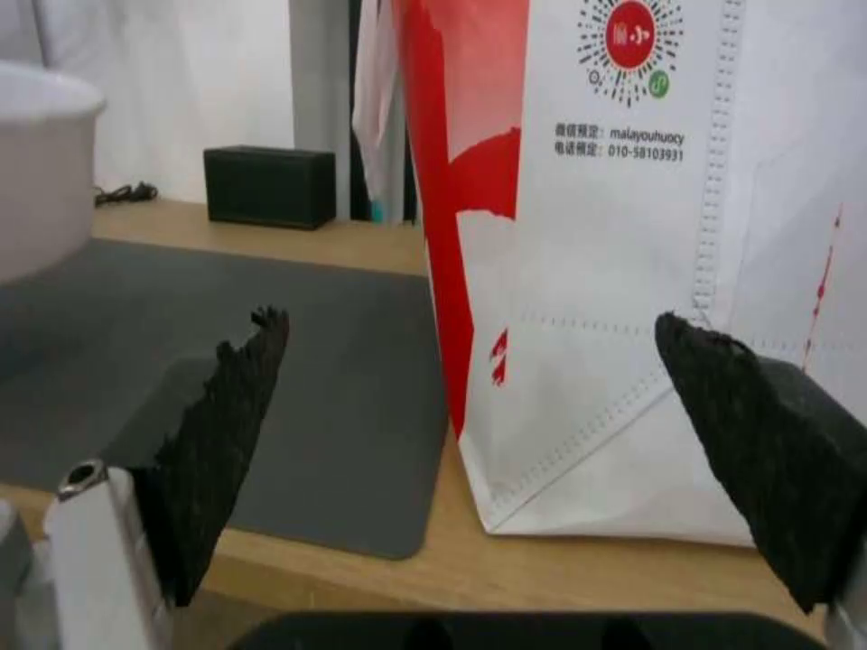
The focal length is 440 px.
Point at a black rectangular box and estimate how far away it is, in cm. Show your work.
Location: (269, 185)
Endpoints: (205, 182), (335, 192)
Size in pixels = √((335 − 205)² + (192 − 182)²) = 130 px
Real size ≈ 22.9 cm
Depth = focal length × real size ÷ size in pixels = 440 × 22.9 ÷ 130 = 77.5 cm
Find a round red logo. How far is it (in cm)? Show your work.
Location: (630, 41)
Endpoints: (605, 35), (655, 35)
Size in pixels = 655 − 605 = 50 px
Real size ≈ 2.1 cm
Depth = focal length × real size ÷ size in pixels = 440 × 2.1 ÷ 50 = 18.5 cm
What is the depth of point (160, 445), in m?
0.073
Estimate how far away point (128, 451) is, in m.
0.072
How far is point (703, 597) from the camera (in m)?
0.227
